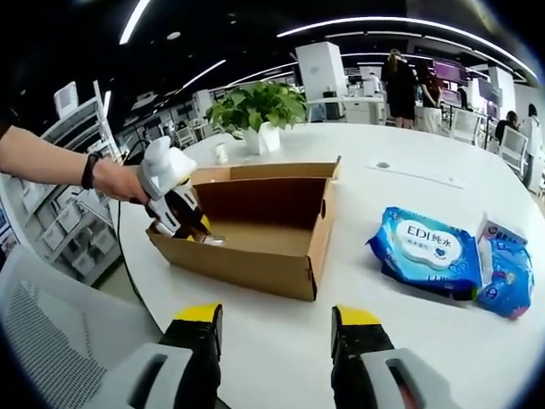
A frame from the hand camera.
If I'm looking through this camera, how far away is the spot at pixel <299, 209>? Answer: I'd say 12.8 inches.
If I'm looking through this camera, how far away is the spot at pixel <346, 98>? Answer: I'd say 108.6 inches.
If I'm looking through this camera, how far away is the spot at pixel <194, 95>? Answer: I'd say 202.0 inches.
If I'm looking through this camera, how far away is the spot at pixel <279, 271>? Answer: I'd say 7.5 inches.
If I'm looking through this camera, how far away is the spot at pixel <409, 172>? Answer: I'd say 15.9 inches.
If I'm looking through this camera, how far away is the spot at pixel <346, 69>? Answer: I'd say 180.6 inches.
